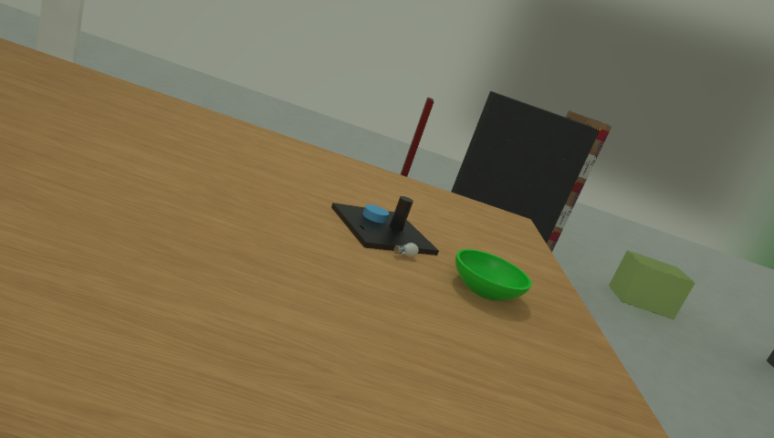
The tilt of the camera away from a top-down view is 72 degrees.
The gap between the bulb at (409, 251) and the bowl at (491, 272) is 6 cm.
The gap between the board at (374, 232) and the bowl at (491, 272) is 5 cm.
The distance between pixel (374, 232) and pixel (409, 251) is 7 cm.
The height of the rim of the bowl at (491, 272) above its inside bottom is 3 cm.
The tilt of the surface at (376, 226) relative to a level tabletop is 1 degree.
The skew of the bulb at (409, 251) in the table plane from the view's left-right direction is 34 degrees.
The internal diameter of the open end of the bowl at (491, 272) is 11 cm.
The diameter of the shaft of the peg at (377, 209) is 4 cm.
